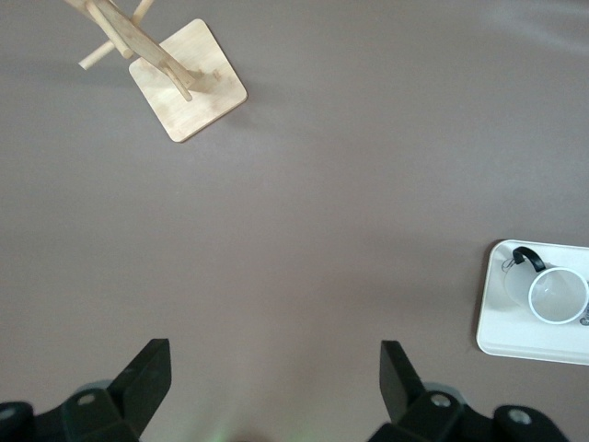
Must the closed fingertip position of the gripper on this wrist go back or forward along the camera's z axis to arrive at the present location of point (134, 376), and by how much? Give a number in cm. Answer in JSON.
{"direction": "back", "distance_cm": 4.4}

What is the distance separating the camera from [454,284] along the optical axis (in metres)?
0.662

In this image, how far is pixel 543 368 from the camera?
2.215ft

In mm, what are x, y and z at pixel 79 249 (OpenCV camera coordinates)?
(-419, 46, 680)

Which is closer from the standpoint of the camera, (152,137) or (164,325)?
(152,137)

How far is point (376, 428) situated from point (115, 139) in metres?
0.748

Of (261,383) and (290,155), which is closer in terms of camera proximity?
(290,155)

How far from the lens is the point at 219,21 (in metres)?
0.622

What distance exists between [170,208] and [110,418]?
60.5 centimetres

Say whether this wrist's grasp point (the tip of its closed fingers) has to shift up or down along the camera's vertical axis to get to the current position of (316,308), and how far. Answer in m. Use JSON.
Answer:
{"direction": "down", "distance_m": 0.095}

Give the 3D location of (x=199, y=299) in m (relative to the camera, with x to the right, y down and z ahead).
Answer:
(-0.188, 0.143, 0.683)

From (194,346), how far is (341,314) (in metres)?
0.294

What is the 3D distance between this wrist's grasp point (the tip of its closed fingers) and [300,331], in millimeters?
538

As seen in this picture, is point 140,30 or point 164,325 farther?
point 164,325

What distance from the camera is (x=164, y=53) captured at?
49.4cm

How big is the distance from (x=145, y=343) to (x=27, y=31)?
61.3 centimetres

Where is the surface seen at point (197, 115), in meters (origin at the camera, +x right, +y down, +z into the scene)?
(-0.178, -0.195, 0.633)

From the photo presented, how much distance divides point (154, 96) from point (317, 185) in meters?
0.332

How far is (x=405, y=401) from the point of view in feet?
0.376

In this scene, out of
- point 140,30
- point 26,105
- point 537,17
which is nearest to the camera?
point 140,30

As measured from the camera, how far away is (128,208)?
66.7cm

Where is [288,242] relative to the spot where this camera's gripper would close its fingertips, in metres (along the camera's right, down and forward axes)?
(-0.006, -0.029, 0.499)

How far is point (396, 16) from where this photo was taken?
610mm

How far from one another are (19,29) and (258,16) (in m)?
0.430

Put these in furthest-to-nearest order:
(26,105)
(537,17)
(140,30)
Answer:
(26,105) → (537,17) → (140,30)

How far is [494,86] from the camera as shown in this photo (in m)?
0.617

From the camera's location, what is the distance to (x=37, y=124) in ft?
2.150
